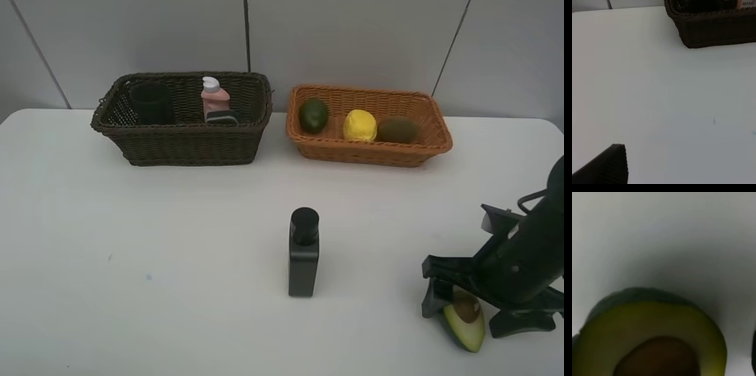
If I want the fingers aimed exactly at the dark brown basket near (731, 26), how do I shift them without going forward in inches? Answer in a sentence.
The end effector points straight at the dark brown basket near (731, 26) after shifting 3.0 inches to the right and 0.5 inches up.
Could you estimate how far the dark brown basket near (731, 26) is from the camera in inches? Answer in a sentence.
From where the picture was taken, the dark brown basket near (731, 26) is about 19.3 inches away.
